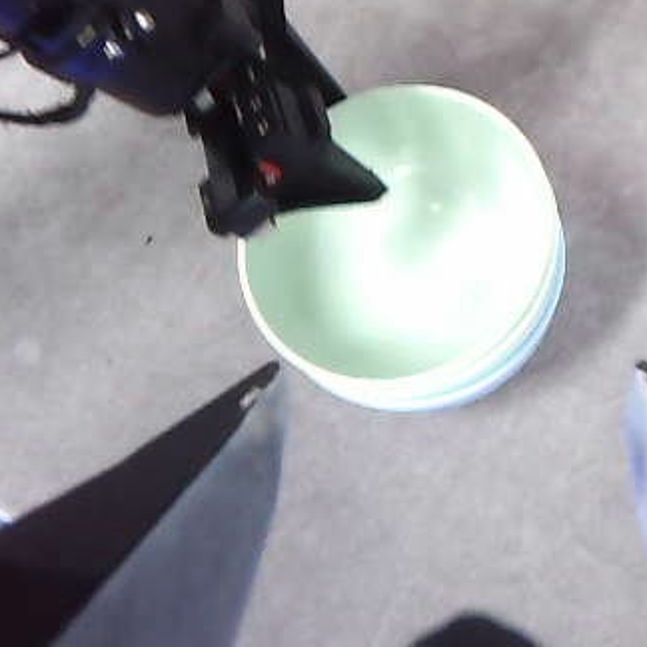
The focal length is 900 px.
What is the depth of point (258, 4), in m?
0.352
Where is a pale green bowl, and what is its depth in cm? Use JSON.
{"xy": [400, 290], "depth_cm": 42.4}
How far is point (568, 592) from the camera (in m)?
0.377
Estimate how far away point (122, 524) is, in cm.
8.4
